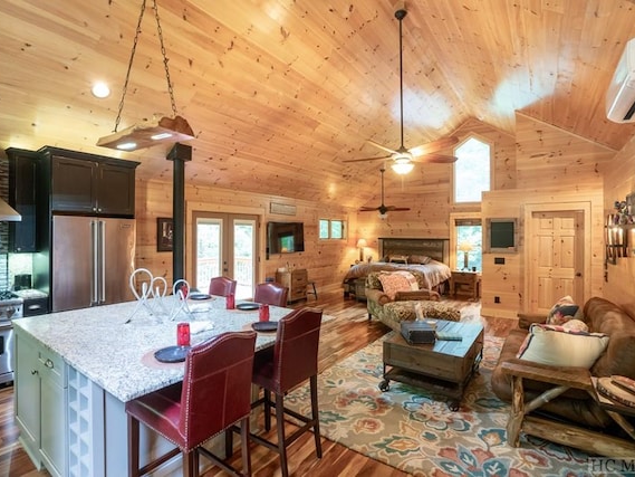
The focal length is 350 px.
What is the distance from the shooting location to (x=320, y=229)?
30.5 ft

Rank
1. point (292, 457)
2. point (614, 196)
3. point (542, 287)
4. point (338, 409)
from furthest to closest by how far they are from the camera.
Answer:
point (542, 287)
point (614, 196)
point (338, 409)
point (292, 457)

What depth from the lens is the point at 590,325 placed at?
3714 millimetres

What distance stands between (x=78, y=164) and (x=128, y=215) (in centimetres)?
83

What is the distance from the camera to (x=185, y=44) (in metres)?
3.37

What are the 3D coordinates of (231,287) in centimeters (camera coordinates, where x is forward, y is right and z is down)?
(386, -97, 55)

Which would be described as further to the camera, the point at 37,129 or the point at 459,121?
the point at 459,121

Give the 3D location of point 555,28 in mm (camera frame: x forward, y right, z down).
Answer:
(2799, 1867, -1653)

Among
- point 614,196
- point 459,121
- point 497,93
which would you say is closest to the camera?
point 614,196

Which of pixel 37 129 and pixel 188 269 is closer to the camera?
pixel 37 129

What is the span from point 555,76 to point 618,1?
1677mm

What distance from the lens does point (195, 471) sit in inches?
74.0

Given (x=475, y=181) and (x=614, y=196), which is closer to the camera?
(x=614, y=196)

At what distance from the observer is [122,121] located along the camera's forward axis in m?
3.90

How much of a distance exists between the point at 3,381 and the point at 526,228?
7800 mm

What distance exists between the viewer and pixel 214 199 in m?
6.26

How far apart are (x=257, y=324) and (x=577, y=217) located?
19.9 ft

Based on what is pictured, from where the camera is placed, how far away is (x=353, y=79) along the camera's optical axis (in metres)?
4.87

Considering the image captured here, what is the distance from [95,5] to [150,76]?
835 mm

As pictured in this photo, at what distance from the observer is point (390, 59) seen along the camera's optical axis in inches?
182

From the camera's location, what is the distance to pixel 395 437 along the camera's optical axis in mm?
2766

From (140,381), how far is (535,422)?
109 inches

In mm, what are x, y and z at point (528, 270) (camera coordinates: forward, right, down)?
(6454, 3831, 590)
